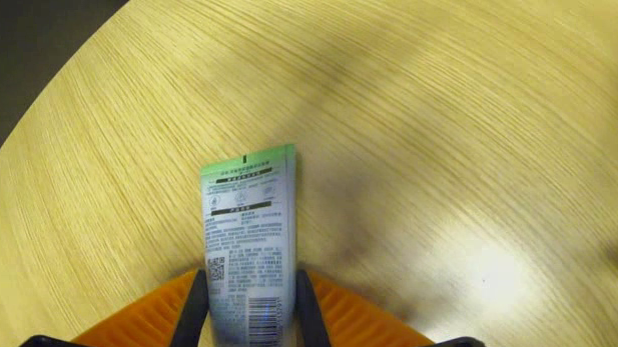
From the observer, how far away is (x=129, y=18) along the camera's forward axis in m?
0.258

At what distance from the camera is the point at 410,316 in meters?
0.159

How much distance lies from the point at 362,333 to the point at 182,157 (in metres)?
0.170

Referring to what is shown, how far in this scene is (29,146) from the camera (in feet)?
0.816

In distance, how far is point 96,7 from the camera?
0.236 metres

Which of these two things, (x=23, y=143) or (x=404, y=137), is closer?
(x=404, y=137)

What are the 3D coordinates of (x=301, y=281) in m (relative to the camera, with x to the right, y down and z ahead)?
(-0.002, 0.061, 0.152)

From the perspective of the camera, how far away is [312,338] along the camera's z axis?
102 millimetres

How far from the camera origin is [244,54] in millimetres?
217

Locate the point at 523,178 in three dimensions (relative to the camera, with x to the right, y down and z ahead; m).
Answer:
(0.129, 0.007, 0.161)

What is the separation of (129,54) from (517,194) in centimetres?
33.3

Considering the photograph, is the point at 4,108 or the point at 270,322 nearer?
the point at 270,322

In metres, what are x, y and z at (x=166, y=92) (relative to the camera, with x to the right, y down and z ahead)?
(-0.110, -0.071, 0.225)

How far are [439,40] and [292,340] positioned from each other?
0.223 metres

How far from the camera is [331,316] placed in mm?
117

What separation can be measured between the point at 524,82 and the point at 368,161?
12.7cm

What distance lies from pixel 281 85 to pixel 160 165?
0.108 m

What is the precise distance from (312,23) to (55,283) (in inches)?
13.11

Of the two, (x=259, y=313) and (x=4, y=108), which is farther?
(x=4, y=108)

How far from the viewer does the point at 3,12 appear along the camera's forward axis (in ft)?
0.491

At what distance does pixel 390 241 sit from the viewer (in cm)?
17.1
